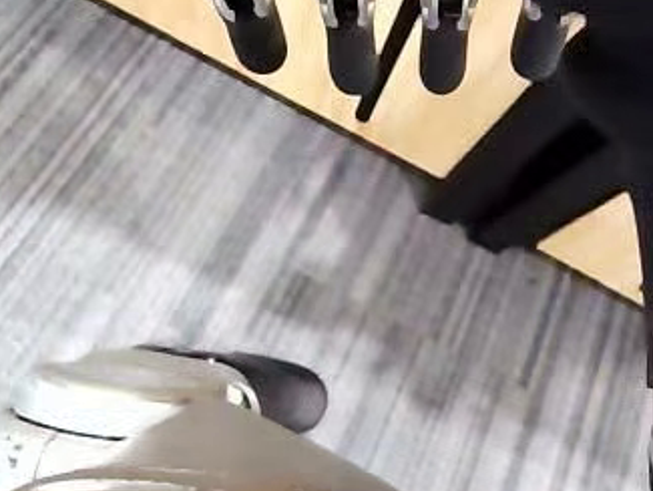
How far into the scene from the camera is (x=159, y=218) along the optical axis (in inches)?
26.82

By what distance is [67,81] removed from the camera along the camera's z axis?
2.331 feet

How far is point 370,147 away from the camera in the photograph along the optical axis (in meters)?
0.747

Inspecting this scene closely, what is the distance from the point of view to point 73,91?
70.8 centimetres

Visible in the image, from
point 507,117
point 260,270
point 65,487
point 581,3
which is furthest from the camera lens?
point 260,270

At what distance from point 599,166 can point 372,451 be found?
1.220 ft

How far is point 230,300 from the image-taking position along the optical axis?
66.7 cm

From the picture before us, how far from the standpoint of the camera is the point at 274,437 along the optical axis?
0.723ft

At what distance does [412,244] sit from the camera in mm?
718

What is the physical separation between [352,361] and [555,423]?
0.829 feet

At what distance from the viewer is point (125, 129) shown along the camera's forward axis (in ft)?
2.311

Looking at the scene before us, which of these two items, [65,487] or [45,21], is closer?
[65,487]

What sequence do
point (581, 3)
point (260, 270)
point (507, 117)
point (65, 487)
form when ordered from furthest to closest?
point (260, 270)
point (507, 117)
point (65, 487)
point (581, 3)

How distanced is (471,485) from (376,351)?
0.584ft

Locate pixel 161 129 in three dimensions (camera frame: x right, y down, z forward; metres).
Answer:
(-0.180, -0.129, 0.710)

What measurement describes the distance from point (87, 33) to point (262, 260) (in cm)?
32.7

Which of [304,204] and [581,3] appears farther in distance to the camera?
[304,204]

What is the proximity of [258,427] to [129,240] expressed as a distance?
0.480 metres

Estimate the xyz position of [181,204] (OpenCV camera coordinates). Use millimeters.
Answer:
(-154, -45, 689)

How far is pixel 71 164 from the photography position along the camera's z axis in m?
0.685

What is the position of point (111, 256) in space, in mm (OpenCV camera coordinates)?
(-216, 11, 663)

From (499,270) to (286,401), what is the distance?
0.987 ft

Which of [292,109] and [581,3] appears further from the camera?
[292,109]
